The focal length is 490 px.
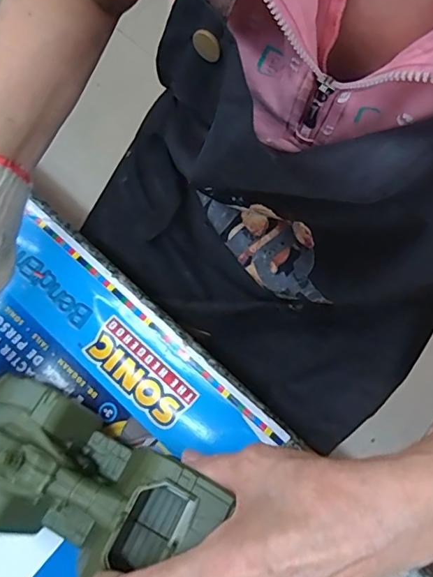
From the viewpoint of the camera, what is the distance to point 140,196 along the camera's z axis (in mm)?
528

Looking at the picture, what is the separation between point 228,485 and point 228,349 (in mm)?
225

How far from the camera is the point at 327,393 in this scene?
19.13 inches

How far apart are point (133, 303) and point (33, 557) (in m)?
0.18

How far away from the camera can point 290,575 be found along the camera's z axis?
0.23m

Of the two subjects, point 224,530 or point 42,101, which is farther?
point 42,101

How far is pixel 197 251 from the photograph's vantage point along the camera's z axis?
503 mm

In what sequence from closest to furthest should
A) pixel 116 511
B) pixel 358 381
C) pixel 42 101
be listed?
pixel 116 511 → pixel 42 101 → pixel 358 381

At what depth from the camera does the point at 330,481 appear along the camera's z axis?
245 millimetres

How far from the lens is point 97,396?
0.37 meters

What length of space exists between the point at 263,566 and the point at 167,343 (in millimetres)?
179

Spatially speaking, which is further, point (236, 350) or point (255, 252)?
point (236, 350)

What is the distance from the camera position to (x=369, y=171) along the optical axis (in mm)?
216

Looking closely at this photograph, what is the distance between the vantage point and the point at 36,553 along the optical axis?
357 mm

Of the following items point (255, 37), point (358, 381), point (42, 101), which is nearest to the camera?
point (255, 37)

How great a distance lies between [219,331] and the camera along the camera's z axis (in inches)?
19.72

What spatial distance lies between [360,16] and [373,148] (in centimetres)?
5.7

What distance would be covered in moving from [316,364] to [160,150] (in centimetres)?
26.9

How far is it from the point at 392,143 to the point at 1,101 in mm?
250

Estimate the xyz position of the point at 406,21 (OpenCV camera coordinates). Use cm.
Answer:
(7.7, -10.8, 18.8)

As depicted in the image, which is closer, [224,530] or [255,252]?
[224,530]

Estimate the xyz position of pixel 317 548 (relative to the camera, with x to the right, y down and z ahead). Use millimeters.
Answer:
(46, 116, 233)

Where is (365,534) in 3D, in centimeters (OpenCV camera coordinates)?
(6.8, 11.0, 23.4)
